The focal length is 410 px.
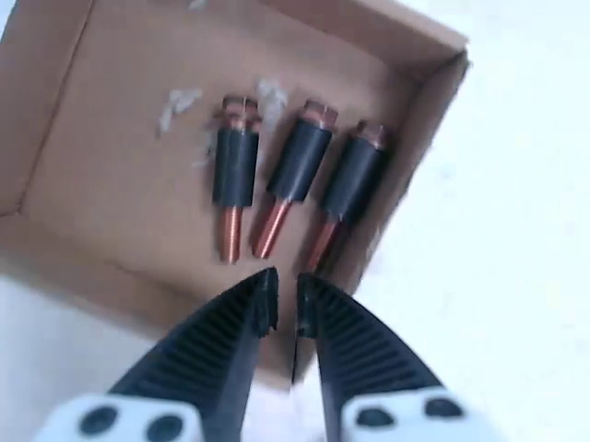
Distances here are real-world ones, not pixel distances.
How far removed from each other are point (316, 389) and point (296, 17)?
17.7cm

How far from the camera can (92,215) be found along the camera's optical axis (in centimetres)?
19.7

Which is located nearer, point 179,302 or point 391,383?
point 391,383

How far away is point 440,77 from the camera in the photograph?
0.537 feet

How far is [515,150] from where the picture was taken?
0.192 meters

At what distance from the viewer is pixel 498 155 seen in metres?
0.193

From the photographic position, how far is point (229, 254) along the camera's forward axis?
19.2 cm

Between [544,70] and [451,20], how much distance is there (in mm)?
48

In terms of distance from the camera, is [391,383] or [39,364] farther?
[39,364]

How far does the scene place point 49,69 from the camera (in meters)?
0.182

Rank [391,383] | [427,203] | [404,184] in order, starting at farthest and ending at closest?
[427,203], [404,184], [391,383]

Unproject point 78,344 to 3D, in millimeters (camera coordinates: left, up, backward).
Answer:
(113, -62, -210)

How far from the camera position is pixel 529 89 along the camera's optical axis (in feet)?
0.618

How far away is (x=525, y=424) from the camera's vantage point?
8.31 inches

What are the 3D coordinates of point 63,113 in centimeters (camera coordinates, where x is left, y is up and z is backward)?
(11.0, 5.0, -19.2)

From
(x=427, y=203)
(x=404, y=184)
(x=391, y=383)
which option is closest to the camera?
(x=391, y=383)

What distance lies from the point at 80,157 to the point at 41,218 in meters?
0.035

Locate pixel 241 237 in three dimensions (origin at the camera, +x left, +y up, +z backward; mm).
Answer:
(29, -8, -197)

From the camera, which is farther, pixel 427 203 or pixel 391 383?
pixel 427 203

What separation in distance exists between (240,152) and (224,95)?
33 mm

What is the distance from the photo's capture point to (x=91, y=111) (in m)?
0.191

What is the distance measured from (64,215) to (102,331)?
0.061m
